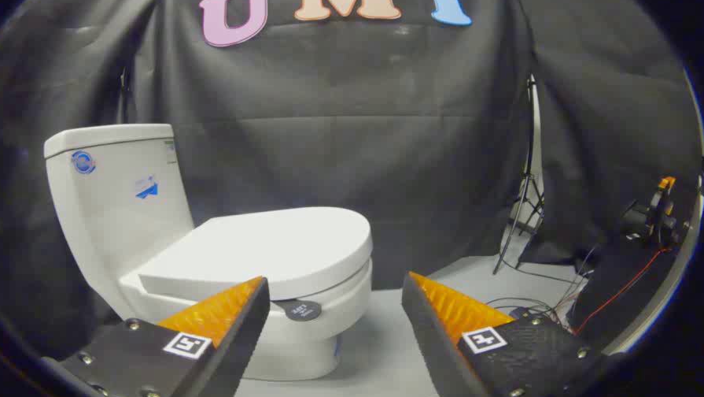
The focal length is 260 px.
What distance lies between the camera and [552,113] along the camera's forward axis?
2.454 ft

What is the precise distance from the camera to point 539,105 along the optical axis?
79.1cm

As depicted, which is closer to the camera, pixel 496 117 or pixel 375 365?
pixel 375 365

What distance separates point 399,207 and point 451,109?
408 millimetres

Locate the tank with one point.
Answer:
[114,197]

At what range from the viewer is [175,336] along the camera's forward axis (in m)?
0.066

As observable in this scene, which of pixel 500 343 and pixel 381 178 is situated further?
pixel 381 178

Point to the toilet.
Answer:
[299, 331]

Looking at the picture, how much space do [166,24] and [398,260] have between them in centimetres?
138.2

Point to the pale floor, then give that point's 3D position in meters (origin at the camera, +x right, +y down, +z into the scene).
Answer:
(377, 370), at (0.079, 0.537, 0.548)

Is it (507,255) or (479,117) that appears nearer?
(479,117)

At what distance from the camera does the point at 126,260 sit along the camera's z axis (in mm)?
353

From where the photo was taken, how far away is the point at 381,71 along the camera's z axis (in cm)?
72.4

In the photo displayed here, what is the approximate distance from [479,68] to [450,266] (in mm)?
929

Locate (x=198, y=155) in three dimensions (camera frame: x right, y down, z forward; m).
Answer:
(-0.531, -0.164, 0.771)

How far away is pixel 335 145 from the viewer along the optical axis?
2.562 feet

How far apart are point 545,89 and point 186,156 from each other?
1415 millimetres

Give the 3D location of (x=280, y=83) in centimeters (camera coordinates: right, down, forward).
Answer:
(-22.4, -41.4, 72.0)

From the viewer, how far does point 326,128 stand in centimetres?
76.6

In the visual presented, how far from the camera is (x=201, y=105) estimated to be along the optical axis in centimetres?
71.8
